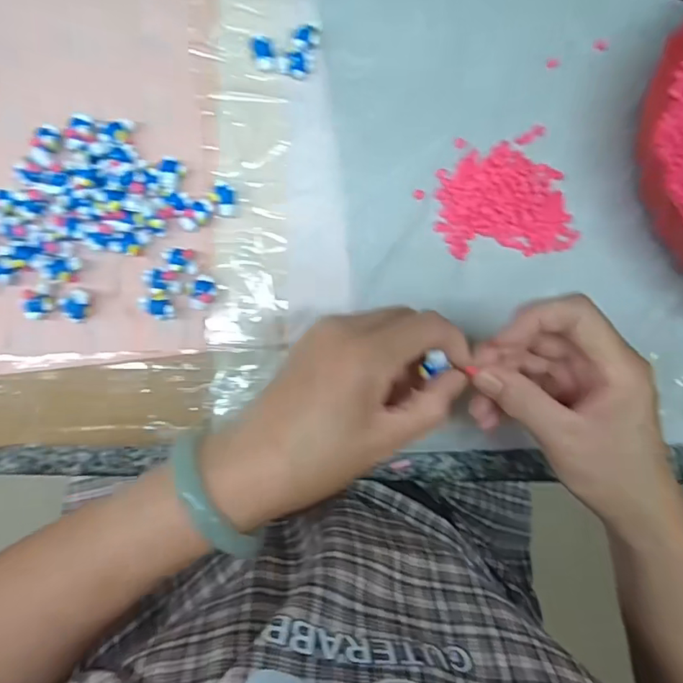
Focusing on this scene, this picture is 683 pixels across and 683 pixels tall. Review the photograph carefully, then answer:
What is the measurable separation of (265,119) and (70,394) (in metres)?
0.21

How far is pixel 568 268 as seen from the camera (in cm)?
36.2

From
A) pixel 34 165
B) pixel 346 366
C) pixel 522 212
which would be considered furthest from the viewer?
pixel 522 212

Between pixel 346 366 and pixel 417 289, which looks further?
pixel 417 289

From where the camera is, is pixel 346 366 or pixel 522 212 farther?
pixel 522 212

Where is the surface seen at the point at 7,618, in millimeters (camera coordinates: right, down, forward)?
(-158, 131, 243)

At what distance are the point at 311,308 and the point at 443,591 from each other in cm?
18.1

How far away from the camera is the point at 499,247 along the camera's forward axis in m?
0.35

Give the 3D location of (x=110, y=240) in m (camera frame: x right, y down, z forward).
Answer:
(-0.137, -0.060, 0.306)

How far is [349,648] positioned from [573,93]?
14.89 inches

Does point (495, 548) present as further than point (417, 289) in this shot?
Yes

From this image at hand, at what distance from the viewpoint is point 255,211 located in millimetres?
327

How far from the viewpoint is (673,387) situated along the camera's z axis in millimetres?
376

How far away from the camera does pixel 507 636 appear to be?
0.25 meters

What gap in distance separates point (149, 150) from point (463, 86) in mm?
214

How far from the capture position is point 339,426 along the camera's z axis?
228 mm

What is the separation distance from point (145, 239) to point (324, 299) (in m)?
0.12

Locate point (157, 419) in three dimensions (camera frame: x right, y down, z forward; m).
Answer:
(-0.114, 0.048, 0.319)

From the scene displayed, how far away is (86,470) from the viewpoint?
1.047 feet

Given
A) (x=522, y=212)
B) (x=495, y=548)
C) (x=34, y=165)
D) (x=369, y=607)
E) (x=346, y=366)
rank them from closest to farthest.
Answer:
1. (x=346, y=366)
2. (x=369, y=607)
3. (x=34, y=165)
4. (x=522, y=212)
5. (x=495, y=548)

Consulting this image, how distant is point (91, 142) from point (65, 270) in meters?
0.08

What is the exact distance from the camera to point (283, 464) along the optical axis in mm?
227

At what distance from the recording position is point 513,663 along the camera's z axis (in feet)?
0.78
